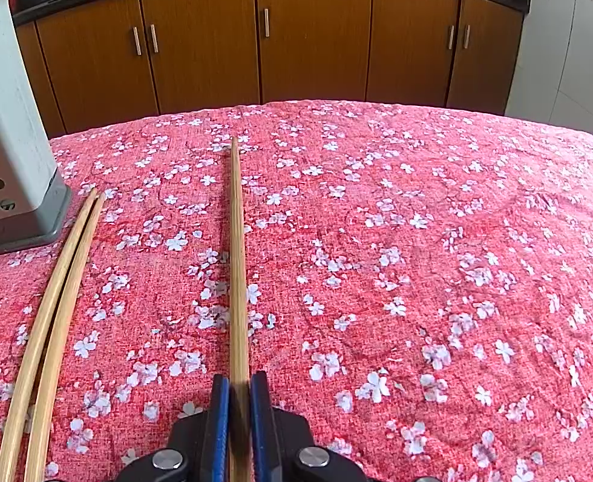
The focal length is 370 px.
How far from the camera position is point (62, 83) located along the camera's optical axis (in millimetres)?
1056

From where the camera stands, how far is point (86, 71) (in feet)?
3.48

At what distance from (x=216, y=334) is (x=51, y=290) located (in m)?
0.08

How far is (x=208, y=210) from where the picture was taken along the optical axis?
0.642ft

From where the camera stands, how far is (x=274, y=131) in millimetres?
271

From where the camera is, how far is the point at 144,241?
17.6 cm

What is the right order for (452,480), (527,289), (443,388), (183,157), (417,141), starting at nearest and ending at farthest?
(452,480) → (443,388) → (527,289) → (183,157) → (417,141)

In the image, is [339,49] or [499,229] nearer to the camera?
[499,229]

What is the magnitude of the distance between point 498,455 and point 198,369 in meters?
0.12

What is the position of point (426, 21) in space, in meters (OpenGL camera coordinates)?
(0.526, 0.851, -1.201)

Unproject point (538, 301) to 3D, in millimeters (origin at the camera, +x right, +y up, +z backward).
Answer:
(123, -25, -158)

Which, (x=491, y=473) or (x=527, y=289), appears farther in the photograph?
(x=527, y=289)

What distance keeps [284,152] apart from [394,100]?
1.35 metres

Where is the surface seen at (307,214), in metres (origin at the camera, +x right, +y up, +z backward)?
(0.006, 0.014, -0.197)

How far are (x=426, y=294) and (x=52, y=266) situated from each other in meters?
0.18

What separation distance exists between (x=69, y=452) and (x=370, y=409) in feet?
0.35

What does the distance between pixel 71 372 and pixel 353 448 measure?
0.11 meters

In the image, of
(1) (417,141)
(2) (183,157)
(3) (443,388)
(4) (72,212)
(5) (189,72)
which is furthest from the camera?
(5) (189,72)

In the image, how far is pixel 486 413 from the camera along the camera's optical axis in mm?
117

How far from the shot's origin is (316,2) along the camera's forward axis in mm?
1105

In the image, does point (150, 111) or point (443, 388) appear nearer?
point (443, 388)

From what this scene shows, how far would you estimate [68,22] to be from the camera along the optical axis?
0.92 m

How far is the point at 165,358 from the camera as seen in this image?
0.13 metres
